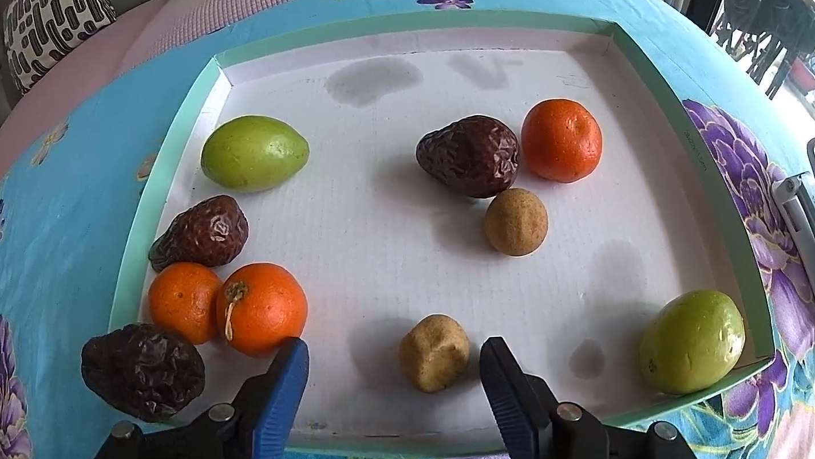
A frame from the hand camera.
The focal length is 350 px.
> A person facing toward the camera: which side of the tan fruit at (435, 360) is the dark date on for them, left or right?
right
> From which side should air be blown at the dark date to move it toward the photo's middle, left or right?
left
